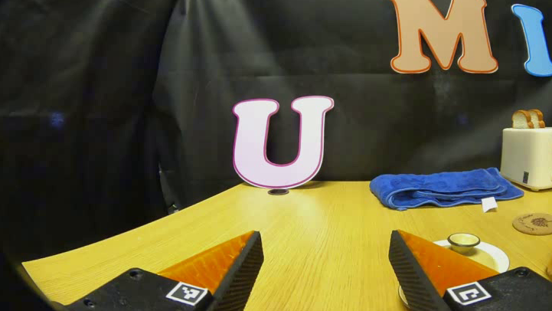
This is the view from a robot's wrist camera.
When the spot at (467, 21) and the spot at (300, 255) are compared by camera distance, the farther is the spot at (467, 21).
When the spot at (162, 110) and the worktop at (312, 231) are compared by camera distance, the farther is the spot at (162, 110).
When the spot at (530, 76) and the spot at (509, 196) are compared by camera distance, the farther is the spot at (530, 76).
